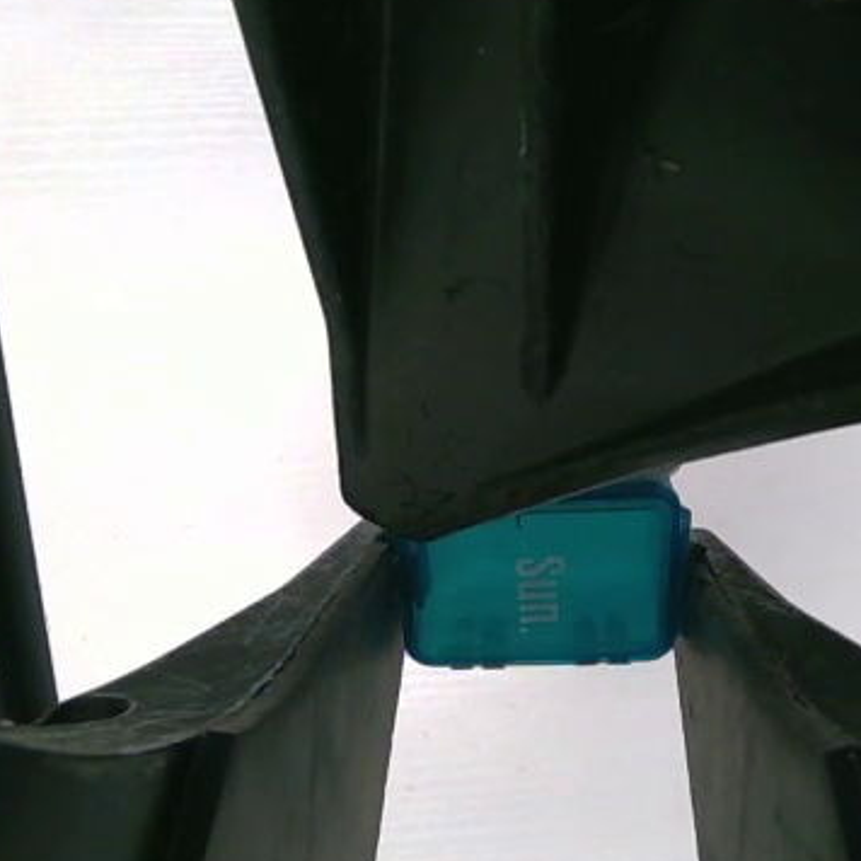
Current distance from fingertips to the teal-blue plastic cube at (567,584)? 1 in
